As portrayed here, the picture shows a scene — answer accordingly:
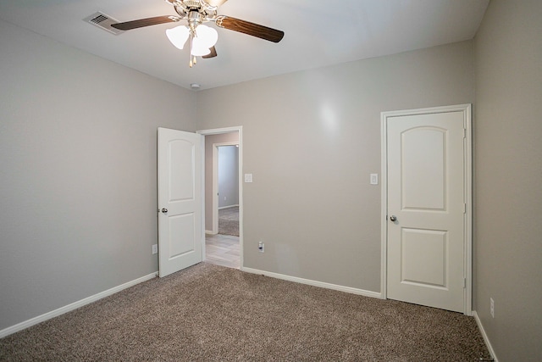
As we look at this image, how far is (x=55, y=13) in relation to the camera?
205 cm

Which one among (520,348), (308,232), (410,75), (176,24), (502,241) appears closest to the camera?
(520,348)

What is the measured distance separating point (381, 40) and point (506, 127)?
137 cm

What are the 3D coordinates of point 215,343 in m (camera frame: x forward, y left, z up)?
(2.05, 0.44, -1.30)

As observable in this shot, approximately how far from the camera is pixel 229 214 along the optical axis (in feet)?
28.4

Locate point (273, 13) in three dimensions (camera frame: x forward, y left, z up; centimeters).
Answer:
(205, -2, 133)

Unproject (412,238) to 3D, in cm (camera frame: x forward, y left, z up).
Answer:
(267, -147, -60)

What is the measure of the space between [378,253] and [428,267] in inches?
18.7

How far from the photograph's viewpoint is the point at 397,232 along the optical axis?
107 inches

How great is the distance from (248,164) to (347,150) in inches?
53.4

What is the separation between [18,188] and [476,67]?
4231 millimetres

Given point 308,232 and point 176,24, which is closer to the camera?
point 176,24

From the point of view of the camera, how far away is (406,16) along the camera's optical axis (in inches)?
81.8

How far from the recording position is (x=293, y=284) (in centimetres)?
320

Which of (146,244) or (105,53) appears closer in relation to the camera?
(105,53)

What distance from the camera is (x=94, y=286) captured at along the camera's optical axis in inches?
109

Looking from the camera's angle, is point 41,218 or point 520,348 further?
point 41,218

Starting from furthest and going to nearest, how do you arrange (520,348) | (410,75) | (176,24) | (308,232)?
(308,232) → (410,75) → (176,24) → (520,348)

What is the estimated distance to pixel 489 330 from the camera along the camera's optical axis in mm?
1952

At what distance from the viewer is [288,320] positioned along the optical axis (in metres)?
2.37

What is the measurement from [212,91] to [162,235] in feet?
7.19

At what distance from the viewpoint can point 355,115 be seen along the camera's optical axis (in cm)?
289

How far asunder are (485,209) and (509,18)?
4.50 ft
